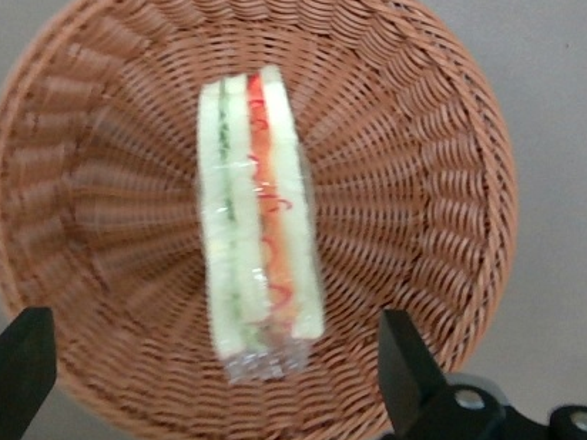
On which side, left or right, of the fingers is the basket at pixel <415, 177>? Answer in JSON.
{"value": "right"}
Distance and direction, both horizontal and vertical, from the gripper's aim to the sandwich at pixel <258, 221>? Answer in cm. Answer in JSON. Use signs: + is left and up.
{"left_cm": -1.1, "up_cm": 0.1}
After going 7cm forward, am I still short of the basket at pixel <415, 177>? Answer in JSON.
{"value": true}
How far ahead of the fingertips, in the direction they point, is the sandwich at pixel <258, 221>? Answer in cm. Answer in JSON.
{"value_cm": 9.1}
